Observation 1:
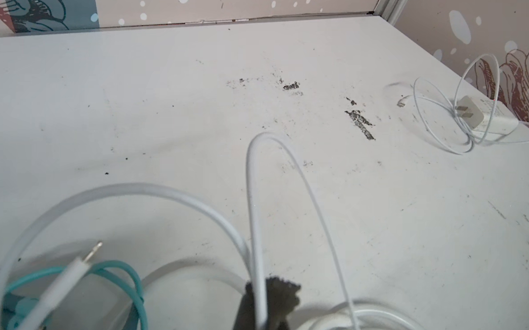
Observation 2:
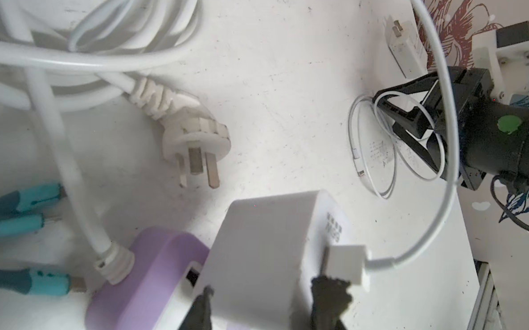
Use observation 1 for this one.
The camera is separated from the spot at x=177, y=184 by 241 mm.
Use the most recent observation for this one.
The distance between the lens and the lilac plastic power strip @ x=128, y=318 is 116 mm.
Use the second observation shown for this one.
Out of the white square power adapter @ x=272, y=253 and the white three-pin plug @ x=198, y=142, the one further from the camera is the white three-pin plug.
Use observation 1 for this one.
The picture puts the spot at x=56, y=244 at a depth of 192 mm.
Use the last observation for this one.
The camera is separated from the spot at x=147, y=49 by 159 mm.
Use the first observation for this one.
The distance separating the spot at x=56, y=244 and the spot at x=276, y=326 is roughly 175 mm.
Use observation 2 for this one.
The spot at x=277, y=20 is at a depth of 240 mm.
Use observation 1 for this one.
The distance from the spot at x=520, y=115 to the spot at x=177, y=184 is 589 mm.
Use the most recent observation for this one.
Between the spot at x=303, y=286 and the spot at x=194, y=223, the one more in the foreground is the spot at x=303, y=286.
